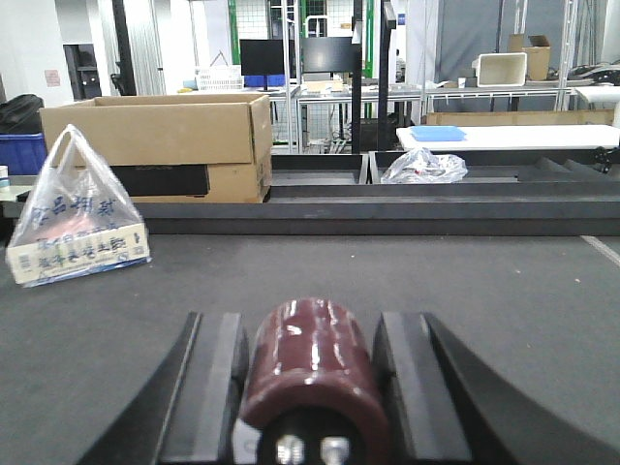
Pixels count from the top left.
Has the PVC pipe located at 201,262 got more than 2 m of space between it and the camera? I'd need a view that shows the PVC pipe, and this one doesn't.
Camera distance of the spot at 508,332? about 0.679 m
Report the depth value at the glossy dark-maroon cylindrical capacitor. about 0.088 m
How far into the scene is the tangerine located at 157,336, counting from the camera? There isn't a tangerine in this view.
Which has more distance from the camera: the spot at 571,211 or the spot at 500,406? the spot at 571,211
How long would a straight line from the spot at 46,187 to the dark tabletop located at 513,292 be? about 0.821 m
